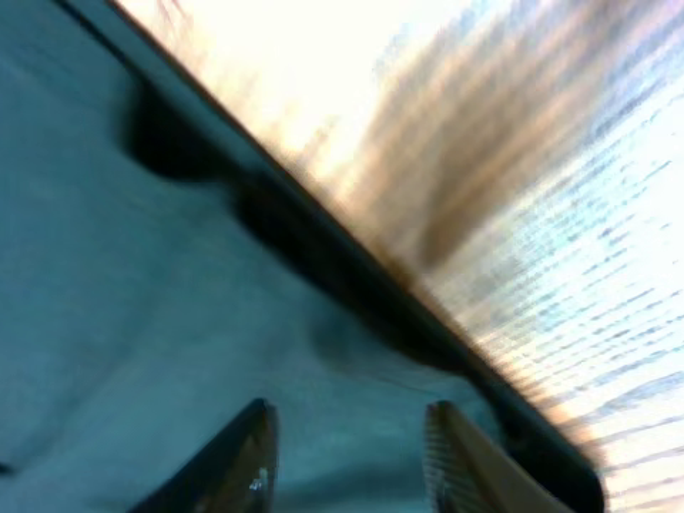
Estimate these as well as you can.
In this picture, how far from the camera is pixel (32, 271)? 166 millimeters
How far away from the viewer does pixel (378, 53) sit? 83 millimeters
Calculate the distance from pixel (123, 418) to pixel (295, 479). 85 millimeters
